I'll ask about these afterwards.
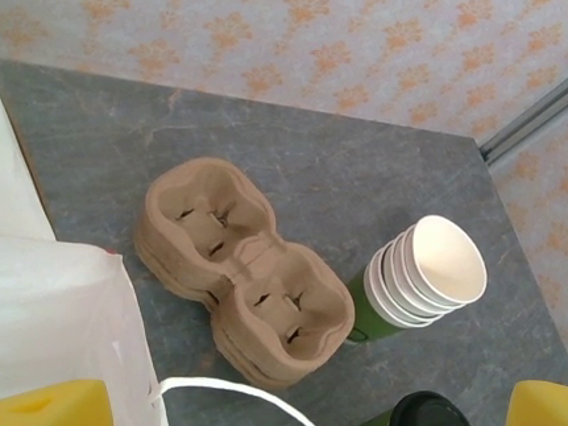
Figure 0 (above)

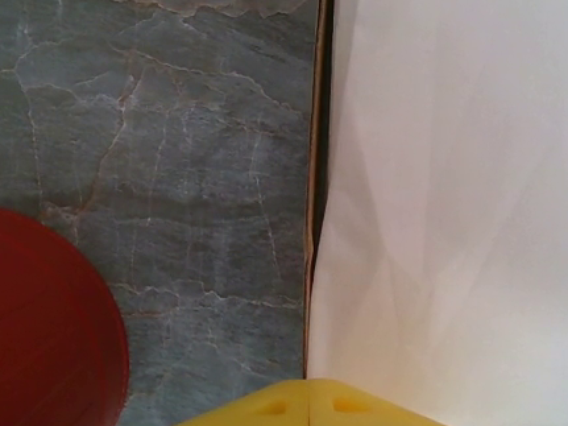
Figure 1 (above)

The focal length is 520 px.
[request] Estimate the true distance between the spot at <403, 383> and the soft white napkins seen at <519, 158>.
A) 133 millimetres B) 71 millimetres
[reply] B
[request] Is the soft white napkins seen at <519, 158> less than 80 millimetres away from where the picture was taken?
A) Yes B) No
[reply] B
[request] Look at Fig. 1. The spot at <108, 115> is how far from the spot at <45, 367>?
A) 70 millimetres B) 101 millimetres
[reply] A
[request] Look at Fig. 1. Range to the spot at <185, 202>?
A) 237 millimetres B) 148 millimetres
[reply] B
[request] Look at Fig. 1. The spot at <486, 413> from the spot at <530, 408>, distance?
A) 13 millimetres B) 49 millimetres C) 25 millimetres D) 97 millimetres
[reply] A
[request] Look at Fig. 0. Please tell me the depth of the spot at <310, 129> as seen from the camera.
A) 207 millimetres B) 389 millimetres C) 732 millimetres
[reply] C
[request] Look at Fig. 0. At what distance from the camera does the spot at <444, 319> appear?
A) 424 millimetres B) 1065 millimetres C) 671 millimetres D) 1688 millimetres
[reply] C
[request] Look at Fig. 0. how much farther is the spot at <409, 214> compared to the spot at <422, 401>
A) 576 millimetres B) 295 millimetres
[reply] B
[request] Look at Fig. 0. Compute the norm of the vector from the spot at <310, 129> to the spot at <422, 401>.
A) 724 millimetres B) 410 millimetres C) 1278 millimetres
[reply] B
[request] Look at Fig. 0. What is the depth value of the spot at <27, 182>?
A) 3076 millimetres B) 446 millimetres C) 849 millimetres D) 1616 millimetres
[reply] B
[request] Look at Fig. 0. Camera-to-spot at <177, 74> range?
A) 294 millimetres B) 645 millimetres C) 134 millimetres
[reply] B
